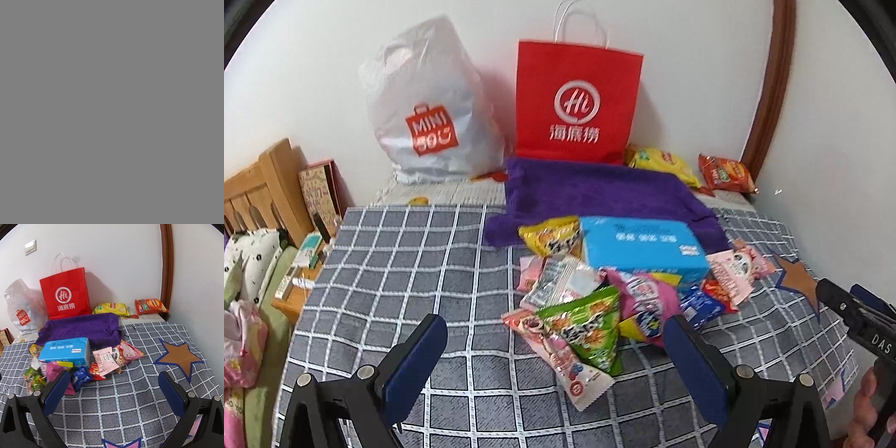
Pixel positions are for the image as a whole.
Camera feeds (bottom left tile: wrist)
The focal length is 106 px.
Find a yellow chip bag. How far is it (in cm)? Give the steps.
Position in the image: (111, 308)
Opposite edges: (94, 308), (127, 310)
Span in the image = √((127 - 94)² + (310 - 308)²) = 33 px
Real span ≈ 17.2 cm
Depth = focal length × real span / span in the image = 106 × 17.2 / 33 = 55.2 cm
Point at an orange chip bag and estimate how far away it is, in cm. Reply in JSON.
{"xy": [149, 305], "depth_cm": 55.5}
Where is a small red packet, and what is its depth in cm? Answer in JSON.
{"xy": [94, 370], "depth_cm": 26.1}
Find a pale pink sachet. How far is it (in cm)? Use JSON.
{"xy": [106, 361], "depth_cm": 26.2}
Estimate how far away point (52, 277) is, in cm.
36.8
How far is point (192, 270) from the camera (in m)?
0.312
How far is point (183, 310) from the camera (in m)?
0.469
